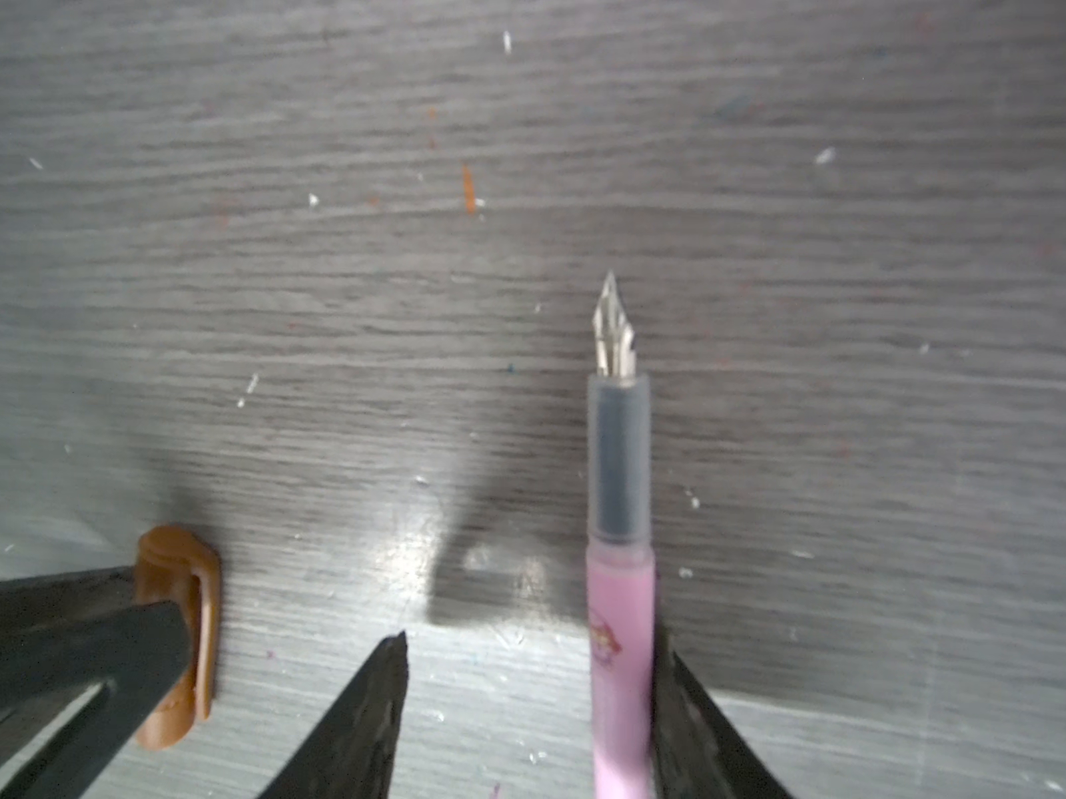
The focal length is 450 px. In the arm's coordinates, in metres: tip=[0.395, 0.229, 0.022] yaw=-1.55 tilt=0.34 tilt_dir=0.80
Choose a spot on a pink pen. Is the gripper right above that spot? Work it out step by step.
Pink pen: pixel (621, 623)
Spot straight below the gripper: (531, 637)
Error right in the picture: about 0.019 m
Error up in the picture: about 0.016 m
Picture right, in the arm's axes = (cos(yaw), sin(yaw)) = (cos(-1.55), sin(-1.55)) = (0.021, -1.000)
Picture up, in the arm's axes = (-sin(yaw), cos(yaw)) = (1.000, 0.021)
Move = error right * picture right + error up * picture up = 0.019 * (0.021, -1.000) + 0.016 * (1.000, 0.021) = (0.016, -0.019) m
New position = tip + move = (0.395, 0.229) + (0.016, -0.019) = (0.411, 0.210) m
Distance to move = sqrt(0.016^2 + (-0.019)^2) = 0.025 m
Lined up (within 0.02 m)? 0.025 >= 0.02, so no
